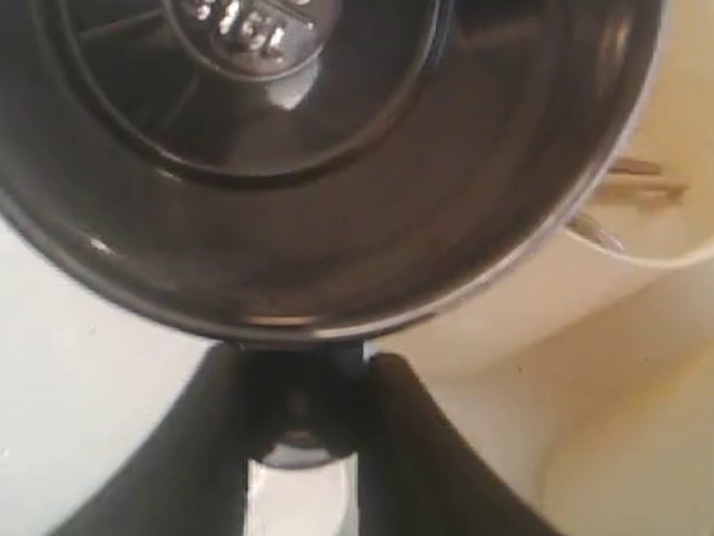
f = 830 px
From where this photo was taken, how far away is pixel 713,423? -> 288 mm
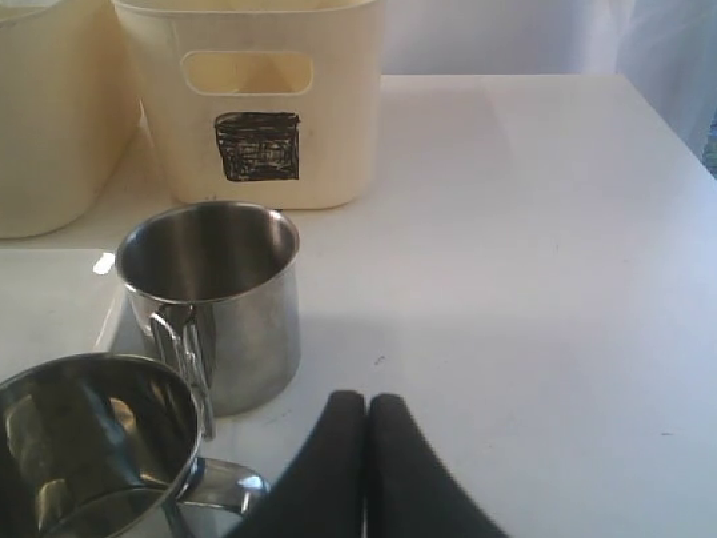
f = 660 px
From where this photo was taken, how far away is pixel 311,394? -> 365 mm
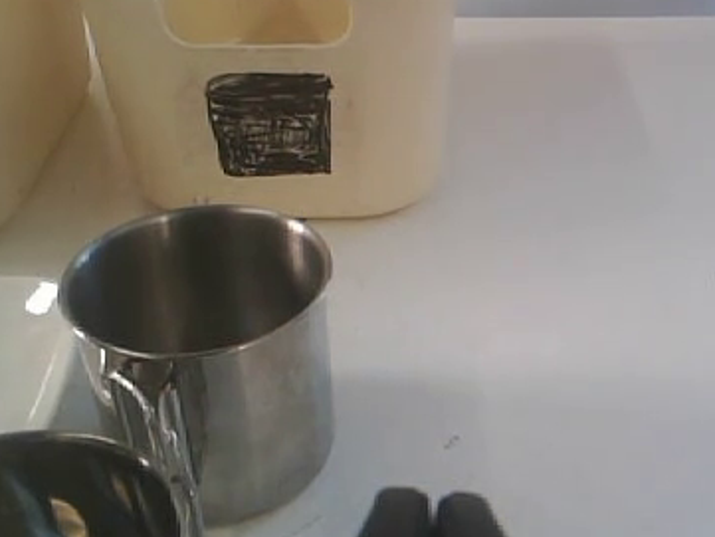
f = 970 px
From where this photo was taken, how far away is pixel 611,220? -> 510 mm
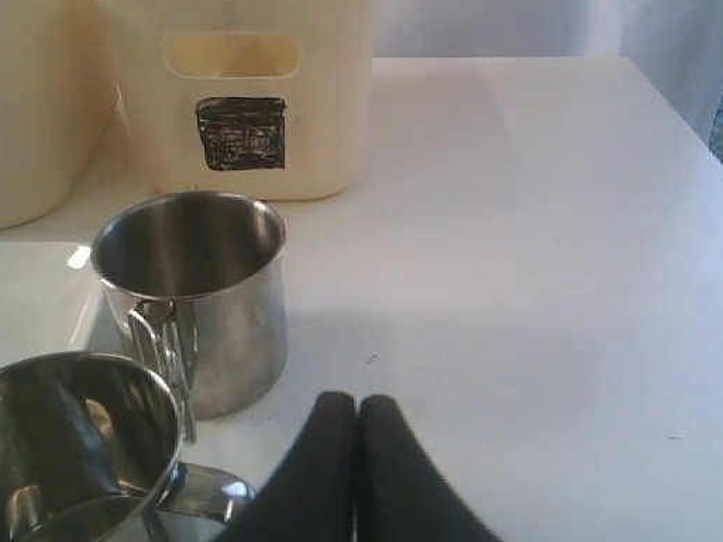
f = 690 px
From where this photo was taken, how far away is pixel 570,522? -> 300 mm
